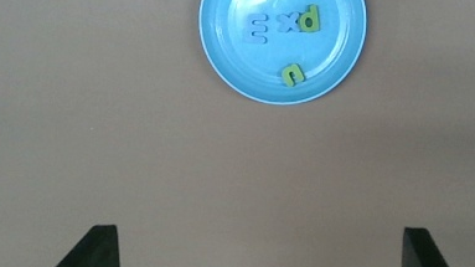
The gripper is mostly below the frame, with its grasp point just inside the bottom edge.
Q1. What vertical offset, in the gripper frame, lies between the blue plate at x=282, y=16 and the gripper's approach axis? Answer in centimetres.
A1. In the end effector frame, the vertical misalignment between the approach axis and the blue plate at x=282, y=16 is 9.2 centimetres up.

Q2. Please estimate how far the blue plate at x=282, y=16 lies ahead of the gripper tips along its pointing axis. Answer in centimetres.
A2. The forward offset of the blue plate at x=282, y=16 from the gripper's fingertips along the gripper's pointing direction is 43.4 centimetres.

